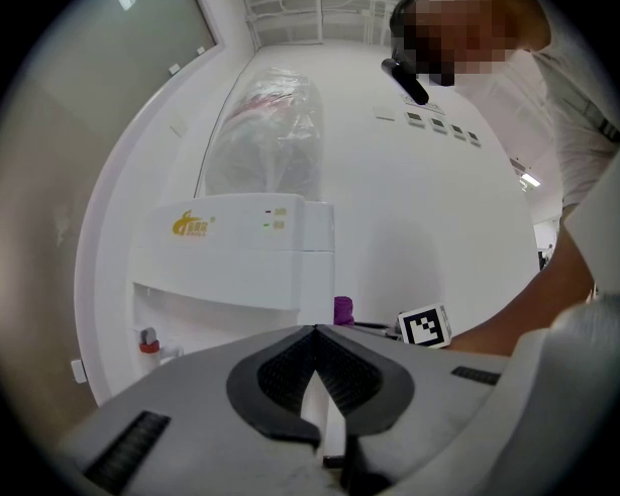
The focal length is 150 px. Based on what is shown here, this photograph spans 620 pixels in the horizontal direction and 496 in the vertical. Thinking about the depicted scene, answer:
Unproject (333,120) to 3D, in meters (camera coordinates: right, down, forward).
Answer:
(0.094, -0.516, 0.507)

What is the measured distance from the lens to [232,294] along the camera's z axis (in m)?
0.121

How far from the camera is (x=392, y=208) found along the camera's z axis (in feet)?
1.403

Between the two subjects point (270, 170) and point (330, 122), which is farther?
point (330, 122)

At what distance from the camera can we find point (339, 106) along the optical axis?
0.524m

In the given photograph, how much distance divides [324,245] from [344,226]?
12.44 inches

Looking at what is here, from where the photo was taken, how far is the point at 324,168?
18.28 inches

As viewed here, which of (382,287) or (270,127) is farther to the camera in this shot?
(382,287)

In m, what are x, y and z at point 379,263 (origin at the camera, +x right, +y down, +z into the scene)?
(0.193, 0.043, 0.402)

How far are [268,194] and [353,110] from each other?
0.706m

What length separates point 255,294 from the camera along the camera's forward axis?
11.9cm

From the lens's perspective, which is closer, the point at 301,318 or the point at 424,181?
the point at 301,318

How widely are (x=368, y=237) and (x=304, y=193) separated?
0.245m

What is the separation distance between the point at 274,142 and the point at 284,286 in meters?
0.194

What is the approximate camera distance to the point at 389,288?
38.7 centimetres

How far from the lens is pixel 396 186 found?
439mm

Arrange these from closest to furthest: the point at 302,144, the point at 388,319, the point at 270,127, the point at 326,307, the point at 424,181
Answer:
the point at 326,307 → the point at 270,127 → the point at 302,144 → the point at 388,319 → the point at 424,181

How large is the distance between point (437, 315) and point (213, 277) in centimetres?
28.9

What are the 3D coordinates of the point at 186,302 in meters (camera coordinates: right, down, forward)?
(-0.160, 0.070, 0.160)

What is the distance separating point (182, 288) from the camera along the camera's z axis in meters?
0.126

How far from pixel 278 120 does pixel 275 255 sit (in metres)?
0.201

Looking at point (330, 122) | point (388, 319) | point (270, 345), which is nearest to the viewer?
point (270, 345)

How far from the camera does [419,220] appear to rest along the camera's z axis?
41.5cm
